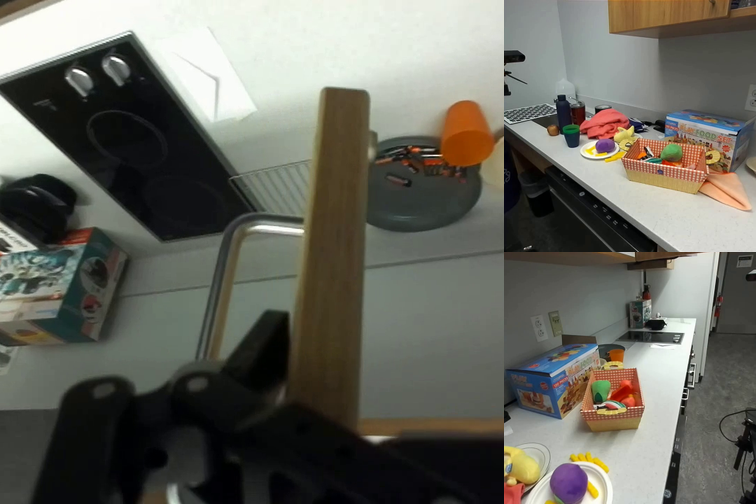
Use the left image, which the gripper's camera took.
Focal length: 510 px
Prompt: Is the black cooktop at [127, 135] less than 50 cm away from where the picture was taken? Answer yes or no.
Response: no

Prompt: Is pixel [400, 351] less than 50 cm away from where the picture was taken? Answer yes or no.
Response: no

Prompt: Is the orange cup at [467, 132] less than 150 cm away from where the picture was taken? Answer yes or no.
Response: yes

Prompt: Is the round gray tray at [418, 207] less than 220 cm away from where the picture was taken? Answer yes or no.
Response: yes

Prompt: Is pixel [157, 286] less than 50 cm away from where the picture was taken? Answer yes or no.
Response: no

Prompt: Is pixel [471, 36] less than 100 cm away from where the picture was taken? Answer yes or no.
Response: yes

